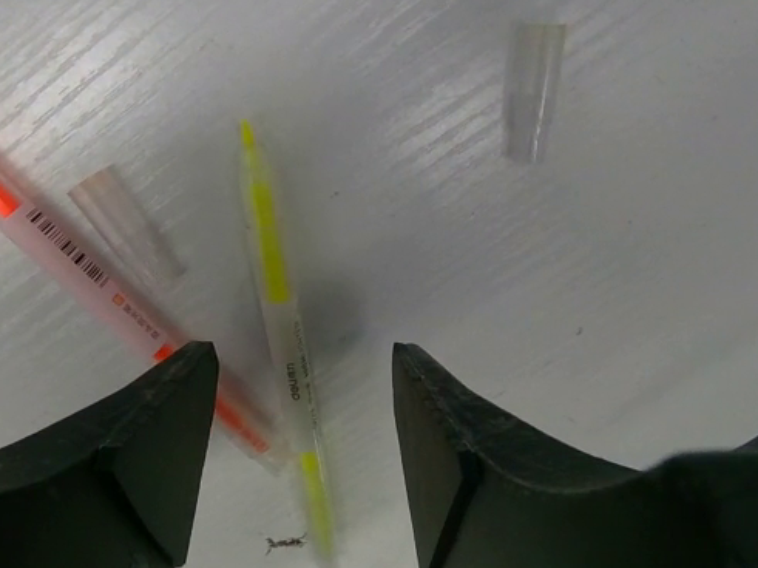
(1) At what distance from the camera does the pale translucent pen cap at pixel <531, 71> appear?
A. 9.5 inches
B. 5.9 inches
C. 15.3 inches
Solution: B.
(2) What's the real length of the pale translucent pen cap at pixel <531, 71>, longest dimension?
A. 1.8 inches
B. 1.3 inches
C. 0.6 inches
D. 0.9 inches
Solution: B.
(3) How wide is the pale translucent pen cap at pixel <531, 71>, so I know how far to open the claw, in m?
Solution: 0.013 metres.
